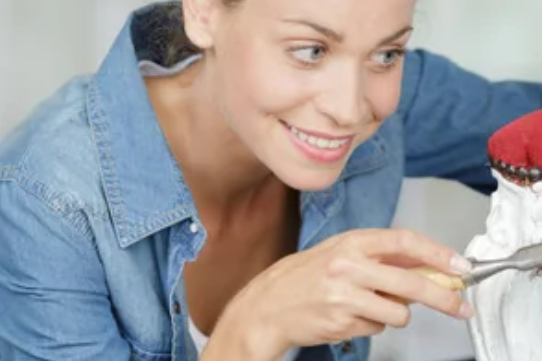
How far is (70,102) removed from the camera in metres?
1.53

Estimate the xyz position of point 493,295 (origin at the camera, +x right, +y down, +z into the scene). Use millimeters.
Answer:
(176, 91, 1208)

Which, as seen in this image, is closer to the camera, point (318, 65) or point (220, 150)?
point (318, 65)

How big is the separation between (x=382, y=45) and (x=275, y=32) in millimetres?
94

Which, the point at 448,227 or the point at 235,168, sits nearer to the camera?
the point at 235,168

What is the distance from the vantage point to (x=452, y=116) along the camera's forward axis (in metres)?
1.76

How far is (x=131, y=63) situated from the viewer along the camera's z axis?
1.54 metres

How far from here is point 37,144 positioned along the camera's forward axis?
57.4 inches

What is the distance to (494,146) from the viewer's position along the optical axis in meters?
1.22

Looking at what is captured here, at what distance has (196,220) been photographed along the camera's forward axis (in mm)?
1487

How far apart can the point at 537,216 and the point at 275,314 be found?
215 mm

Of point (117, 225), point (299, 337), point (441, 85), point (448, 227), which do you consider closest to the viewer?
point (299, 337)

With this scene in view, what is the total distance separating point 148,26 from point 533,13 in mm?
3195

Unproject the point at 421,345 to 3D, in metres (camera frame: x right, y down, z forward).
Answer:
(0.35, 0.38, 3.51)

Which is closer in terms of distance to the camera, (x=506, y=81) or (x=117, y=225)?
(x=117, y=225)

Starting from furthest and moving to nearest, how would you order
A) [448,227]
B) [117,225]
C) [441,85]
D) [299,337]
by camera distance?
[448,227], [441,85], [117,225], [299,337]

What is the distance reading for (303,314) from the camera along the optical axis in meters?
1.15

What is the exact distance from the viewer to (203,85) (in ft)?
5.14

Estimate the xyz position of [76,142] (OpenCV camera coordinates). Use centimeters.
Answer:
(-19, -4, 147)

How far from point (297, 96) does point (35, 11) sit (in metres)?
3.30

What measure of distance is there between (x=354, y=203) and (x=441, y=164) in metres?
0.21

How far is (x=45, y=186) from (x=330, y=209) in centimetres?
33

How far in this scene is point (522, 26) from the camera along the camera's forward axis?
468cm
